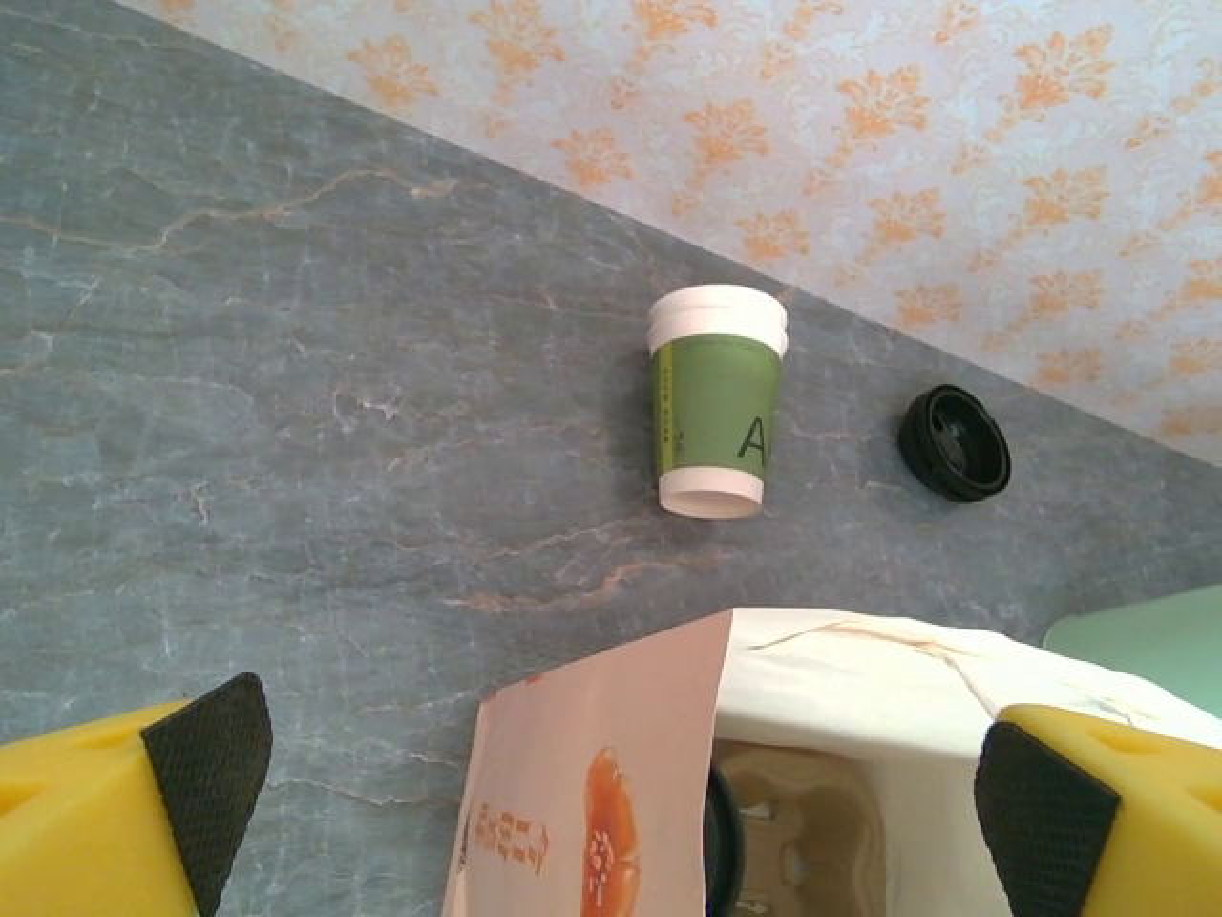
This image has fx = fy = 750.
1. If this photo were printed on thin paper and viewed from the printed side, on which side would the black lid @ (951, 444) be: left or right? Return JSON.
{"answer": "right"}
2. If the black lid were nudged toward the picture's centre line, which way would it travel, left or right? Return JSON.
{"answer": "left"}
